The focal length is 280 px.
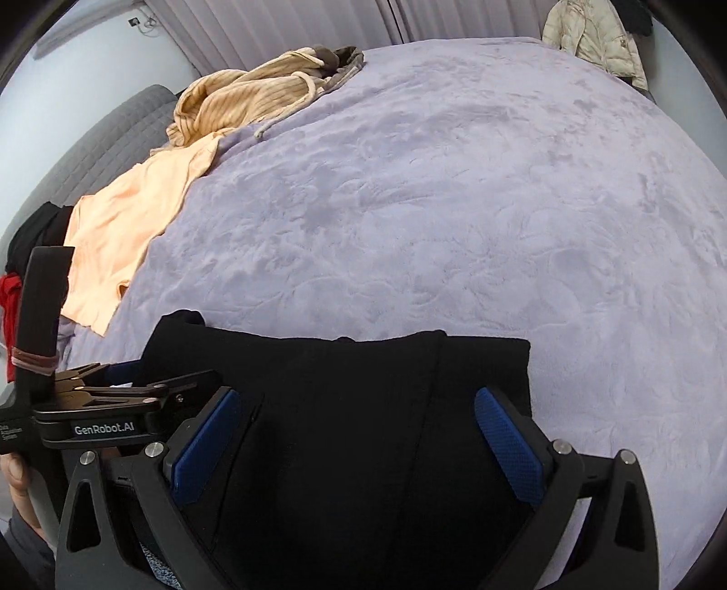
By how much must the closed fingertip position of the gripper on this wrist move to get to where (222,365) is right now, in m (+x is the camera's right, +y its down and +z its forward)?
(-0.085, -0.002, 0.031)

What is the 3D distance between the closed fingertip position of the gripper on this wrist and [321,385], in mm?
18

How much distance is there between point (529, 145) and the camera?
20.1cm

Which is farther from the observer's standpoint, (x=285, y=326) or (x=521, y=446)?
(x=285, y=326)

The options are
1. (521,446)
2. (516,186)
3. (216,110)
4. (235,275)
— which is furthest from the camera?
(216,110)

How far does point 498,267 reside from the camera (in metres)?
0.158

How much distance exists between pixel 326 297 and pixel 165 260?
301mm

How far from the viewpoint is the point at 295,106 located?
0.524 m

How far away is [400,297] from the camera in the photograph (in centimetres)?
17.9

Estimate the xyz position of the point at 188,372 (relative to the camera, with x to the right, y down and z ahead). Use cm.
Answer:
(-11.6, 4.3, 16.7)

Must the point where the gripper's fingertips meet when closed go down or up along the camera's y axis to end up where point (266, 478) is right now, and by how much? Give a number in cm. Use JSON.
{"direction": "down", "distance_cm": 4.2}

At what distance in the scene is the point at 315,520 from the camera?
9.4 centimetres

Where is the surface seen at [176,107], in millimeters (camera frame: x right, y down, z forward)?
(-528, -596, 532)

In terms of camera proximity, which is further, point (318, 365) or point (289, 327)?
point (289, 327)

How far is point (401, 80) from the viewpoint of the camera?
0.429 m

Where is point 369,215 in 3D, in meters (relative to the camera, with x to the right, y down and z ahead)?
(0.011, -0.077, 0.219)

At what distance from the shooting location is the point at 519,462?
6.8 centimetres

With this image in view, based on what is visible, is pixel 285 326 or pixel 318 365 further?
pixel 285 326

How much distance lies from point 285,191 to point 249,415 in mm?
246

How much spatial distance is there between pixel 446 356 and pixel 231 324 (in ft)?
0.611

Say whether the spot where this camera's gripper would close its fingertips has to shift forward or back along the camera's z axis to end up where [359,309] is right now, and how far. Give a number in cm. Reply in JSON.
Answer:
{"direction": "forward", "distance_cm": 5.9}

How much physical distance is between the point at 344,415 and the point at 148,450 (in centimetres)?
8.5

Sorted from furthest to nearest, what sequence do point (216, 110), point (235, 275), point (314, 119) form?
1. point (216, 110)
2. point (314, 119)
3. point (235, 275)

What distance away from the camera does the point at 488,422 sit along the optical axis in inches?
3.66

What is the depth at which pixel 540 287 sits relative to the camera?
0.460 ft

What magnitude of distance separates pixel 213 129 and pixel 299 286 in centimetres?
72.3

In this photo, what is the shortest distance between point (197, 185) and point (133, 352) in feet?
1.084
